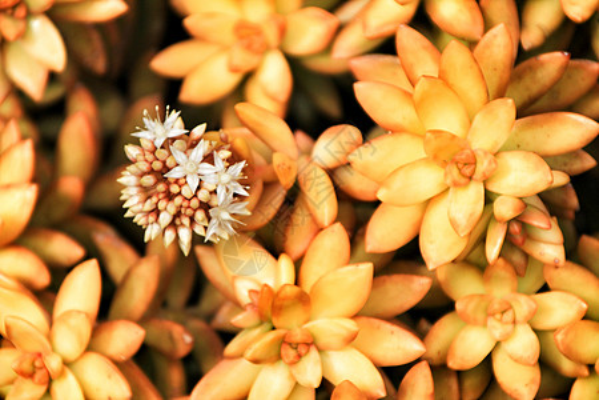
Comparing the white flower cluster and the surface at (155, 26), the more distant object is the surface at (155, 26).
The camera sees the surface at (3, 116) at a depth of 0.372 m.
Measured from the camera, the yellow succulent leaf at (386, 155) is 0.339 m away.
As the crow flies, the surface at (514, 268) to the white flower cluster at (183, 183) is 0.099 m.
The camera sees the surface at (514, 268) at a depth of 0.345 m.
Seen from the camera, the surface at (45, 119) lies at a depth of 0.400 m.
